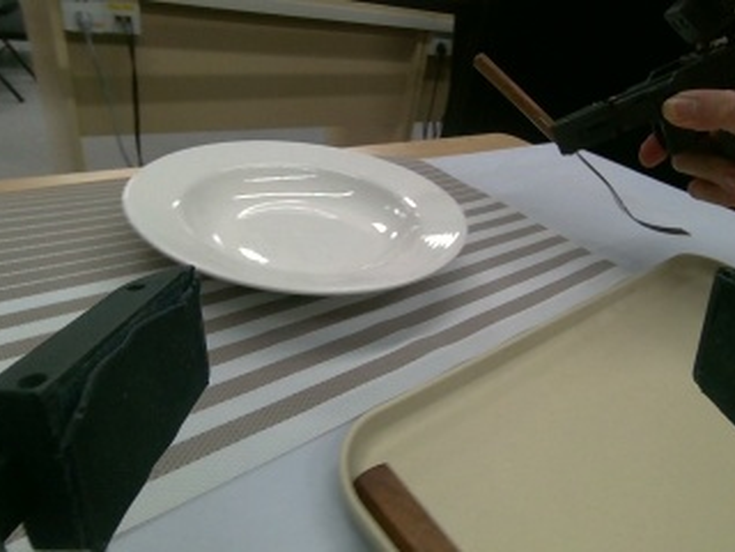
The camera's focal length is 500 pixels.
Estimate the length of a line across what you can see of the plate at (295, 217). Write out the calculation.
Real size ≈ 20.2 cm
Edge pixels: (122, 196), (464, 238)
Apparent size = sqrt((464 - 122)^2 + (238 - 196)^2) = 345 px
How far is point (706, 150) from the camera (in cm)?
34.4
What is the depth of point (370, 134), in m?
1.93
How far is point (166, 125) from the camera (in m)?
1.40
